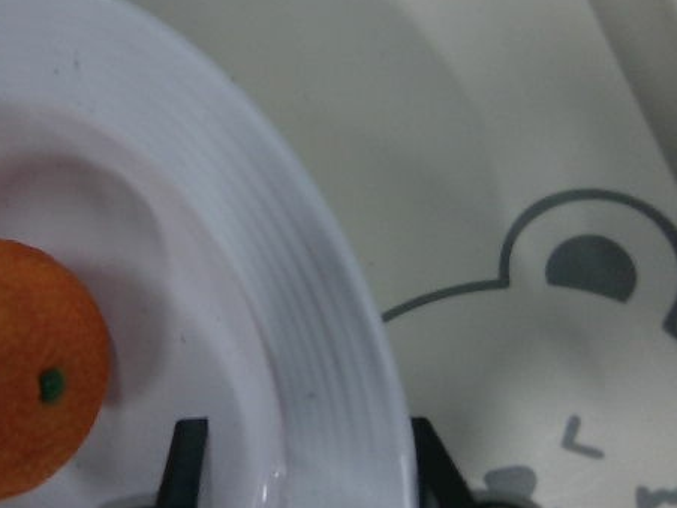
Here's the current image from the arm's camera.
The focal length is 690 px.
<question>What is the current distance between the fingertips and the white round plate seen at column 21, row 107? Tell me briefly.</question>
<answer>It measures 11.0cm.</answer>
